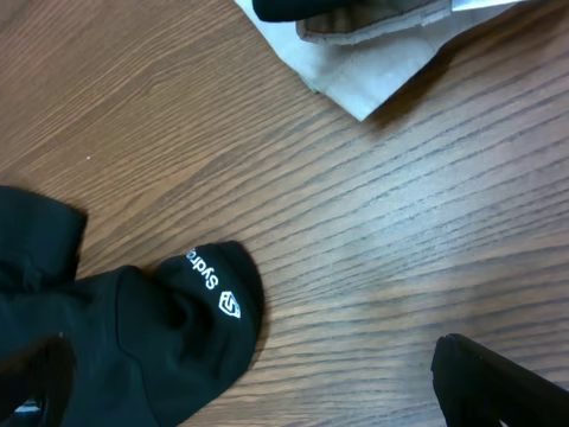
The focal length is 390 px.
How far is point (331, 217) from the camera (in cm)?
24.8
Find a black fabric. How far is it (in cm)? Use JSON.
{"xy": [159, 333], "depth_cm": 25.6}
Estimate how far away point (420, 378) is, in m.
0.220
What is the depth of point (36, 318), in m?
0.315
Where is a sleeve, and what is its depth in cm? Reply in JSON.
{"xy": [17, 241], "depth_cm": 35.5}
